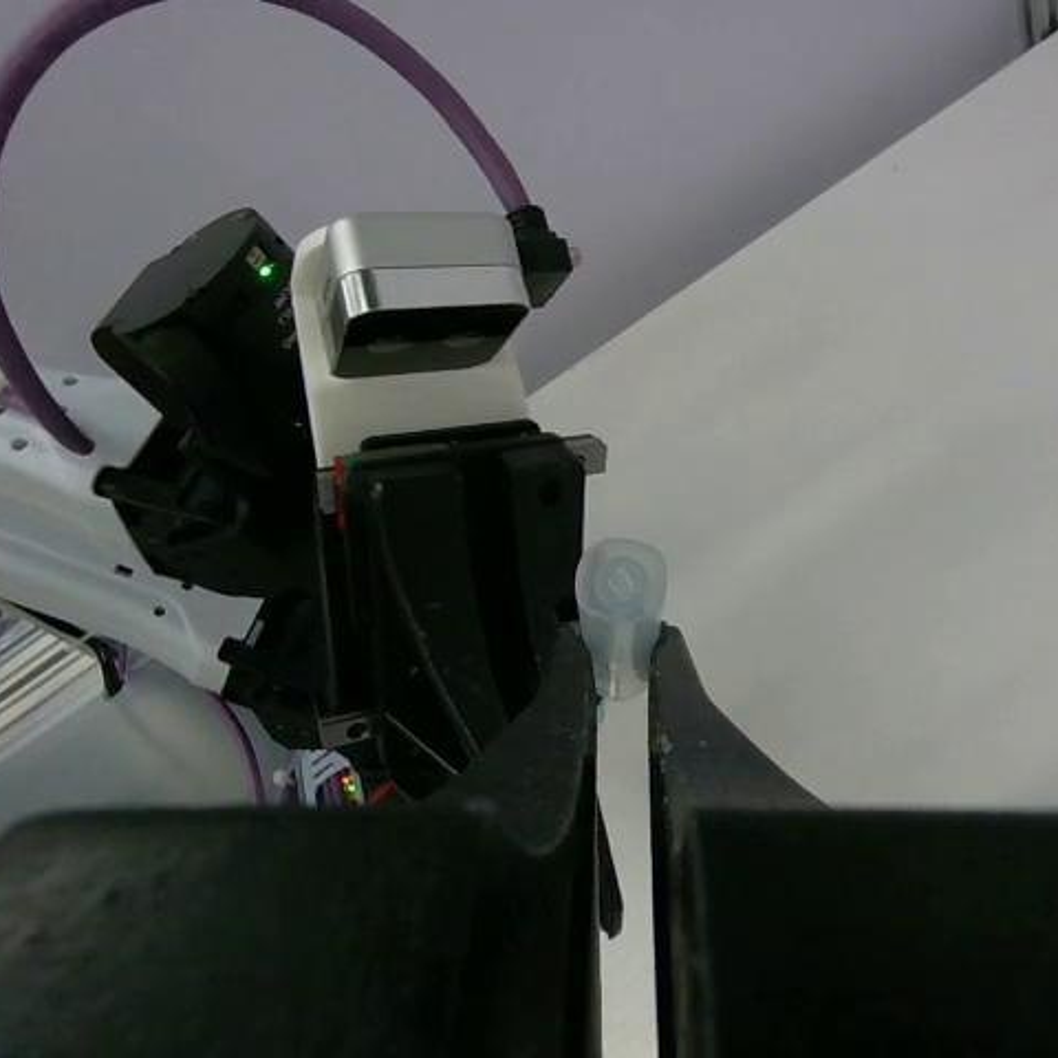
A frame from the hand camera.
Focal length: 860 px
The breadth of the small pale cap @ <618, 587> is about 1.2 centimeters.
